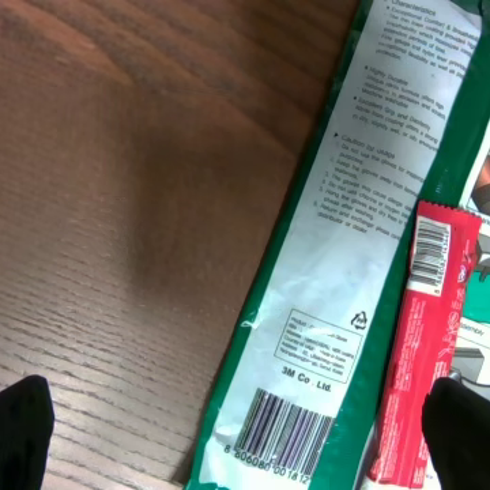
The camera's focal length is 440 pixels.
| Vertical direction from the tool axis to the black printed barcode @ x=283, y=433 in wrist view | down |
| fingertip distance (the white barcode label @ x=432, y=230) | 14 centimeters |
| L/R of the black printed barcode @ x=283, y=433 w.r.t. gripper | right |
